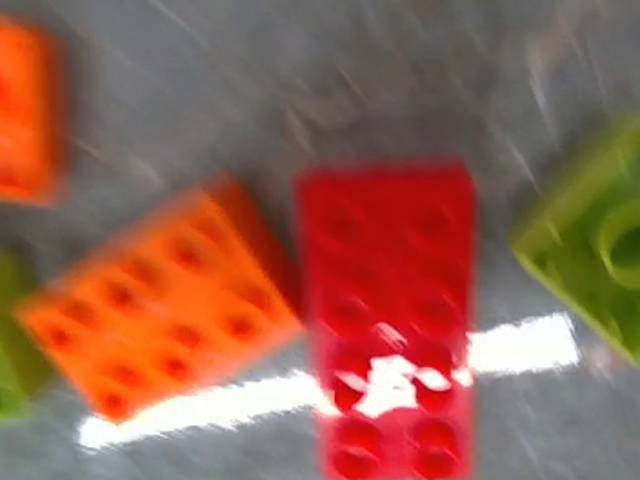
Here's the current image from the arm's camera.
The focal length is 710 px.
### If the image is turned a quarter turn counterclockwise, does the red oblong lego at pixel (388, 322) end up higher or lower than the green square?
lower

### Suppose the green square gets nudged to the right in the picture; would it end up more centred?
no

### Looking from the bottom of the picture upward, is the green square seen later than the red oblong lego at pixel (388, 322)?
yes

